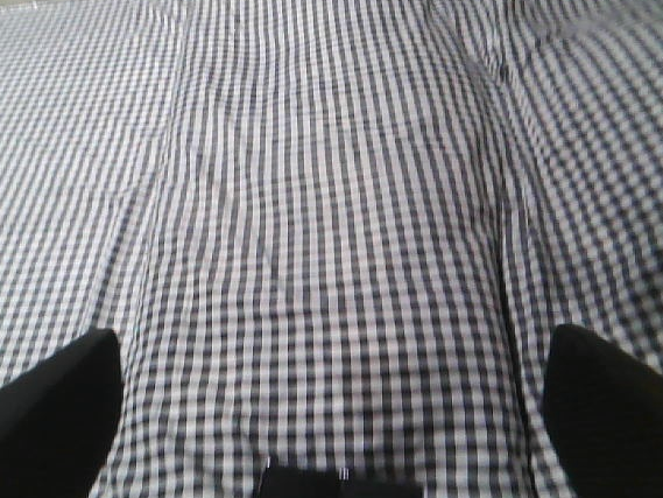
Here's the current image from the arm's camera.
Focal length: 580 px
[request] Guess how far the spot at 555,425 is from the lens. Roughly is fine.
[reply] 12 cm
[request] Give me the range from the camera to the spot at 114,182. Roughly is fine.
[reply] 99 cm
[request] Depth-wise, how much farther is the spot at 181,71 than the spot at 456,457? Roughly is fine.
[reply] 50 cm
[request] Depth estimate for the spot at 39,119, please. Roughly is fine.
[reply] 112 cm
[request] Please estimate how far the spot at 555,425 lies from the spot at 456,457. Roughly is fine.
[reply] 50 cm
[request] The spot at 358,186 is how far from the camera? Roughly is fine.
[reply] 80 cm
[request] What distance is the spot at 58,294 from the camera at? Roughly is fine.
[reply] 86 cm
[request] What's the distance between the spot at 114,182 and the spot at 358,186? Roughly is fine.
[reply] 45 cm
